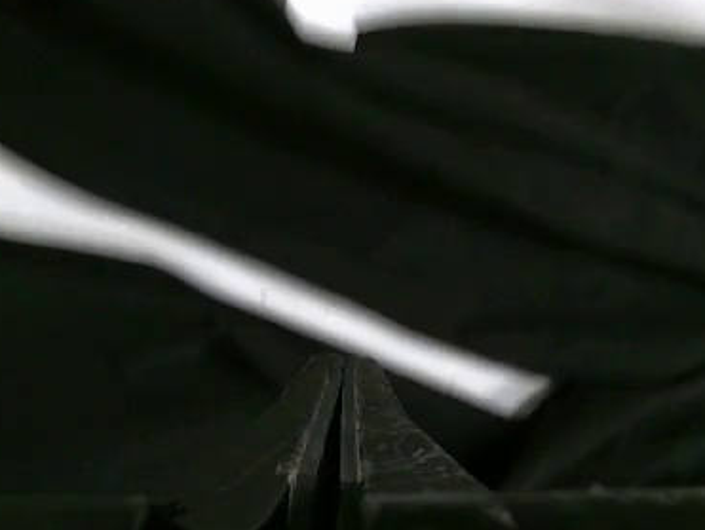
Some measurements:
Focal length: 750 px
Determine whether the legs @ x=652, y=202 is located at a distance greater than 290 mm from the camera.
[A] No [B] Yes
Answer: [B] Yes
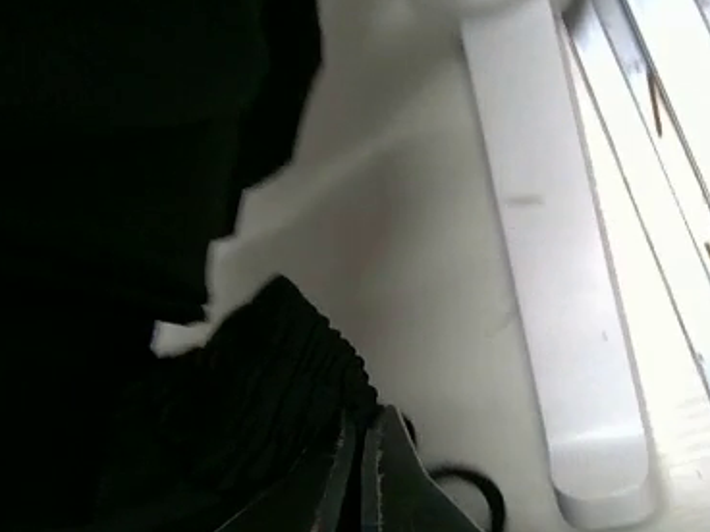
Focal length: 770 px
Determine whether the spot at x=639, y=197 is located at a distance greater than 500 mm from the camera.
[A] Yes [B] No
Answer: [B] No
